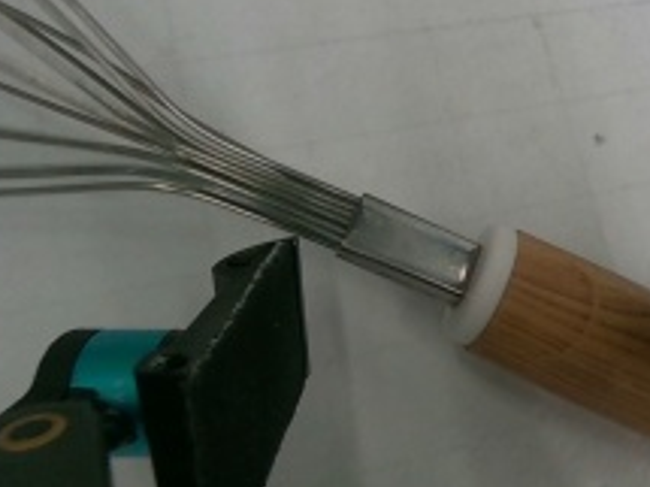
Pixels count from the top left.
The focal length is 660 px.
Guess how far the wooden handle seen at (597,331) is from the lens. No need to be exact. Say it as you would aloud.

ninety-five millimetres

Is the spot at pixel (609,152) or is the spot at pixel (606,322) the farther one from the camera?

the spot at pixel (609,152)

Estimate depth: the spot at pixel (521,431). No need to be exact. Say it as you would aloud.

one hundred eleven millimetres

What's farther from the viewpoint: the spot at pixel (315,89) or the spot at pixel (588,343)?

the spot at pixel (315,89)

